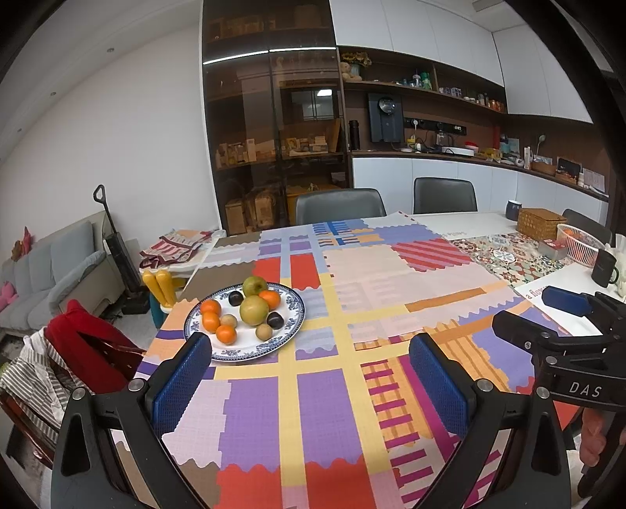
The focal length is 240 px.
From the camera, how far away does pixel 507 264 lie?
486mm

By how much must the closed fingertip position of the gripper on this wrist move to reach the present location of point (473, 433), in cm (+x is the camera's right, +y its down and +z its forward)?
(4.6, 1.2, -8.7)

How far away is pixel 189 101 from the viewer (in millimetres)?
1296

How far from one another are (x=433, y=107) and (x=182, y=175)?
2088 millimetres

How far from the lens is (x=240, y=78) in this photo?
1.086 metres

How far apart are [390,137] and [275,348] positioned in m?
1.732

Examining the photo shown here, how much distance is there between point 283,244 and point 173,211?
55.31 inches

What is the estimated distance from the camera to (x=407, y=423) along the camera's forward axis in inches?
8.34

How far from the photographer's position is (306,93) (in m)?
1.248

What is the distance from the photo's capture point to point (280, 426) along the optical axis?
8.97 inches

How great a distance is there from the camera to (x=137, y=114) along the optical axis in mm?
1236

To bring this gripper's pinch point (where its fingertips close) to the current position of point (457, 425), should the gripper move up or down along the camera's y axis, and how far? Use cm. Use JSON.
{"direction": "down", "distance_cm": 1.9}

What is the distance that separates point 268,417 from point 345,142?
144.7 centimetres

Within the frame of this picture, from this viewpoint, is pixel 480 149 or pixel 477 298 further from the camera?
pixel 480 149

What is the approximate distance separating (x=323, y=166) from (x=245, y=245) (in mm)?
931

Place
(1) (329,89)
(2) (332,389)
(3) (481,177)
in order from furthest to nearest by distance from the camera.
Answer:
(3) (481,177) > (1) (329,89) > (2) (332,389)

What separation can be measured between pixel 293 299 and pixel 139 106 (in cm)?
201.0

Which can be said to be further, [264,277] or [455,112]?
[455,112]

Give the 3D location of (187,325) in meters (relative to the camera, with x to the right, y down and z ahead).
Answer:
(-0.217, 0.105, 0.380)

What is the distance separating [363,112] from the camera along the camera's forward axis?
1501 millimetres

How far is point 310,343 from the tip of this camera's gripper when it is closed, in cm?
23.3

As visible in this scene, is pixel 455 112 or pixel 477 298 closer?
pixel 477 298

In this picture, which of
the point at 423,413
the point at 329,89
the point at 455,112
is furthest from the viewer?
the point at 455,112

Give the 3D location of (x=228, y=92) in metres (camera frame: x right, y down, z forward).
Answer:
(-0.493, -1.052, 1.114)

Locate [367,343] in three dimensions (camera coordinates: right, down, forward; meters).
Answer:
(0.084, 0.114, 0.336)

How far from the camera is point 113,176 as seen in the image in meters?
1.405

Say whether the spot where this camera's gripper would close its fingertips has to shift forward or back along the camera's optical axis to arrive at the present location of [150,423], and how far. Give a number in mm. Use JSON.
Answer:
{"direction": "back", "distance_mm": 82}
